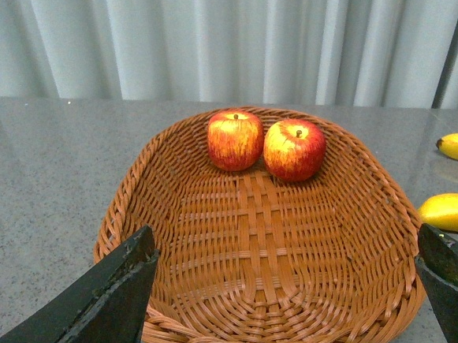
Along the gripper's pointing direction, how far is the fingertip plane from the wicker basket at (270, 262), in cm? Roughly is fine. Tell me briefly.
The approach depth from the fingertips to the wicker basket at (270, 262) is about 11 cm.
